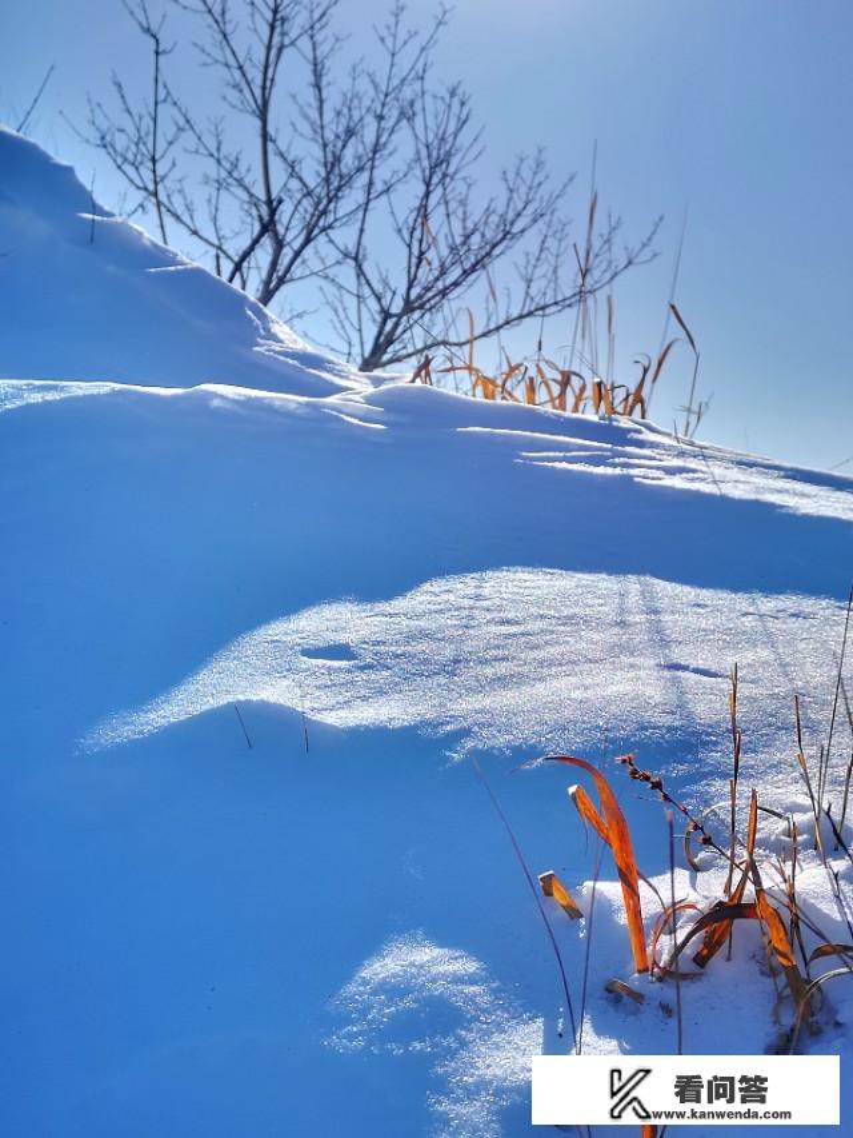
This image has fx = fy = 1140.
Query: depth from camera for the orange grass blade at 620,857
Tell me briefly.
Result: Depth: 935 millimetres.
